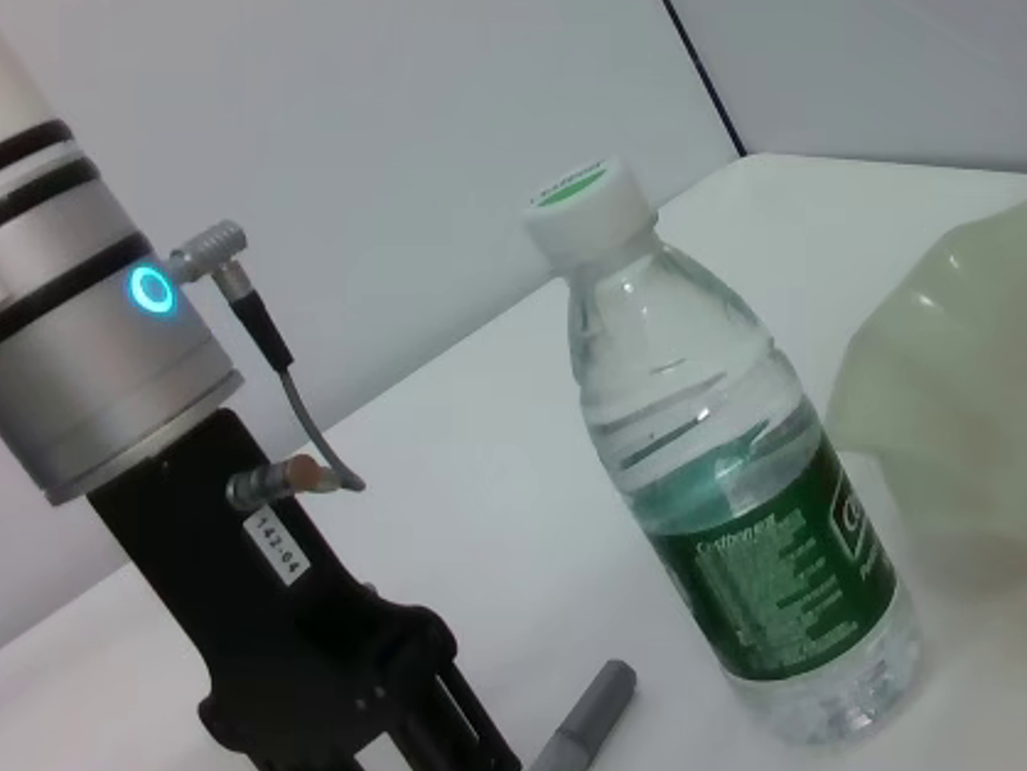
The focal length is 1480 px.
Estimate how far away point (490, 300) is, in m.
0.922
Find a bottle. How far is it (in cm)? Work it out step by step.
Position in the image: (718, 455)
Endpoints: (575, 173), (858, 732)
Size in pixels = sqrt((858 - 575)^2 + (732 - 173)^2) = 627 px
Real size: about 18.1 cm
Depth = focal length * real size / size in pixels = 1480 * 18.1 / 627 = 42.7 cm
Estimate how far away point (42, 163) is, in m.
0.360
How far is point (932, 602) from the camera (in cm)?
46.9
